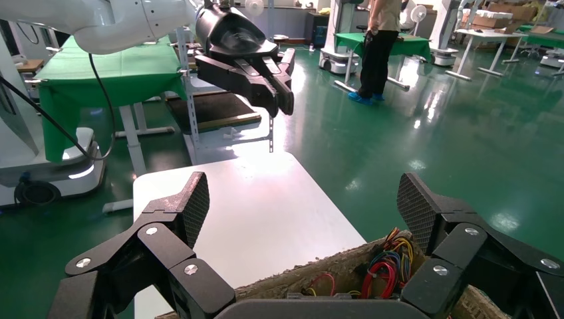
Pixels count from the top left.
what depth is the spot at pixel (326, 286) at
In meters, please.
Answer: Somewhere near 0.413 m.
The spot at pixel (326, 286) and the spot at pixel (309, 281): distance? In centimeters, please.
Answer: About 3.4 cm apart.
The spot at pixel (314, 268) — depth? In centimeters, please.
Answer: It's about 39.7 cm away.
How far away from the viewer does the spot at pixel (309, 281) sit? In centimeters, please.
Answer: Looks like 39.7 cm.
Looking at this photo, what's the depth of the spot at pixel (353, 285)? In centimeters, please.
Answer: It's roughly 44.0 cm from the lens.
